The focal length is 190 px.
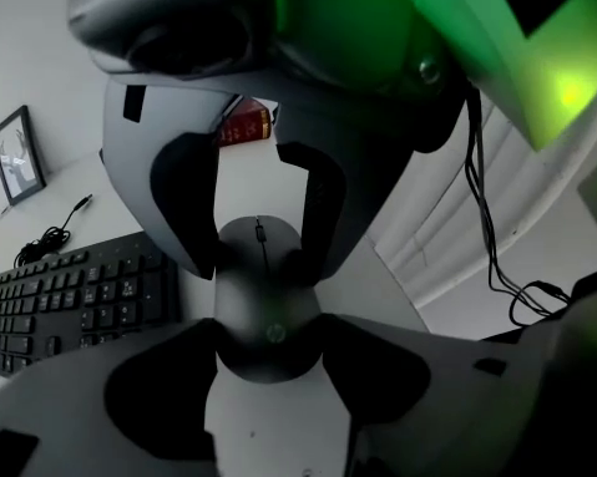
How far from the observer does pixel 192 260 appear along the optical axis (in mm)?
104

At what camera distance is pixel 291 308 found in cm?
9.1

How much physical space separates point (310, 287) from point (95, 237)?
23.5 cm

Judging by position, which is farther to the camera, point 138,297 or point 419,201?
point 419,201

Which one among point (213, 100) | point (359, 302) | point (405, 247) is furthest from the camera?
point (405, 247)

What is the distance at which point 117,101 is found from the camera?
0.039 meters

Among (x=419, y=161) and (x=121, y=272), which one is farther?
(x=419, y=161)

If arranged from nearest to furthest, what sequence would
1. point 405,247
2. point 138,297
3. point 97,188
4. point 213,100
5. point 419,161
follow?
point 213,100 < point 138,297 < point 97,188 < point 419,161 < point 405,247

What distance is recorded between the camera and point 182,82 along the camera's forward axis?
0.039 meters

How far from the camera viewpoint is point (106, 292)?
0.303 ft

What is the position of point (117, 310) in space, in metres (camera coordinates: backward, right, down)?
(-0.089, -0.119, 0.053)

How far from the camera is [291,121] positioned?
0.192 feet

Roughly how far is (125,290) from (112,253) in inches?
1.69

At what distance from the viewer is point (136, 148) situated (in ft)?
0.178

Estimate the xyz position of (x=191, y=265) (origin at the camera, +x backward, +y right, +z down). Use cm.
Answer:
(-10.7, -6.7, 1.9)

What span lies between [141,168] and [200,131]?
0.034 m

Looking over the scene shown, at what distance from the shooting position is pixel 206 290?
0.418ft

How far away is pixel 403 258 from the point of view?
0.608 m

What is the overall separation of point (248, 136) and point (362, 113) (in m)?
0.271

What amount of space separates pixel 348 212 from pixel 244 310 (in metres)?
0.070

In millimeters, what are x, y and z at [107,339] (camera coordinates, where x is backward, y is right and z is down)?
(-76, -117, 70)

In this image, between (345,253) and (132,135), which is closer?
(132,135)

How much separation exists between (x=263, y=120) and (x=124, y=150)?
260 millimetres
